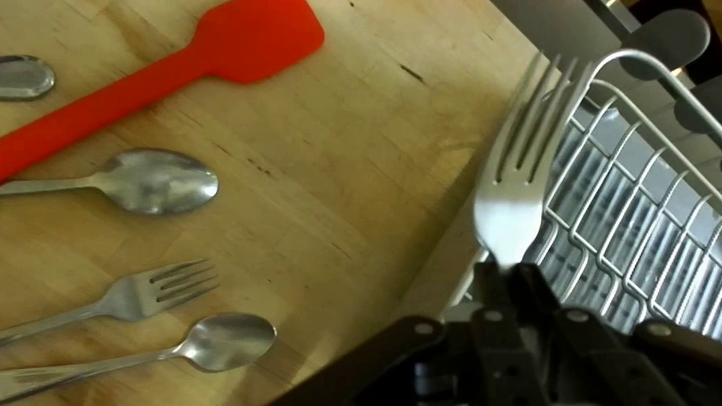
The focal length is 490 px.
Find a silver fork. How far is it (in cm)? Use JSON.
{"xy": [515, 170], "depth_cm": 16.2}
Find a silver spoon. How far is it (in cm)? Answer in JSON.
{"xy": [230, 339], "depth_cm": 30.4}
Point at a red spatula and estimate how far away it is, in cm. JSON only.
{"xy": [257, 35], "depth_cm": 33.8}
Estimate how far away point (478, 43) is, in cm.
41.0
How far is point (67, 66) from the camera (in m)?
0.30
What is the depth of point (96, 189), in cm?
29.7
